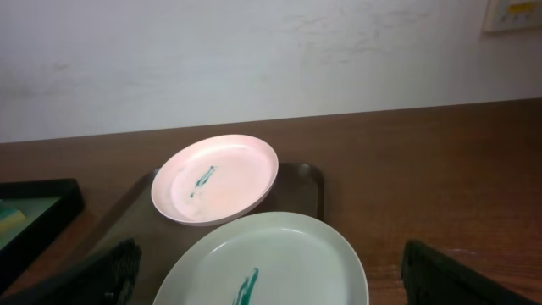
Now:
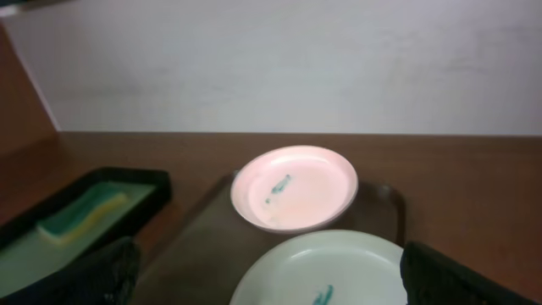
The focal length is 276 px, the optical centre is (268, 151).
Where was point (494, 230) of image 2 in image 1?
[396, 191]
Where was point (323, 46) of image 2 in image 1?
[237, 33]
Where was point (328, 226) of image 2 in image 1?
[252, 211]
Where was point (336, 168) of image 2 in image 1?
[259, 153]
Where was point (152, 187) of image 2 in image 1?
[56, 199]
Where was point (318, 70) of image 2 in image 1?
[235, 58]
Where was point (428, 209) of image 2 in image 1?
[344, 181]
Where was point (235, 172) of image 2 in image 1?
[156, 170]
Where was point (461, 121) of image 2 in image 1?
[368, 99]
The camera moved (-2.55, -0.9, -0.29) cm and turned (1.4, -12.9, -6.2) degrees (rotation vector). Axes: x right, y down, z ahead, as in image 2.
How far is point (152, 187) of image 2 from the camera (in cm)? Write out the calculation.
In image 1: (56, 199)
Lens distortion: small
Without the rotation = (56, 199) rotated by (-1.4, 12.9, 6.2) degrees = (137, 182)
Parallax in x = 137 - 152 = -15 px
Pixels from centre = 137 - 268 = -131 px
Depth = (focal length · move right - pixels from centre · move ahead) / parallax = (276 · (-2.55) - (-131) · (-0.29)) / (-15) = (-703.8 - 37.99) / (-15) = -741.79 / (-15) = 49.5 cm
